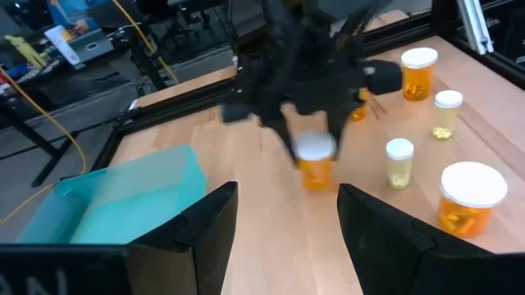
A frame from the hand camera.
How far off is the small medicine bottle @ (474, 188) from the hand's fingertips? [cm] Roughly is fine. Don't use digits. twenty centimetres
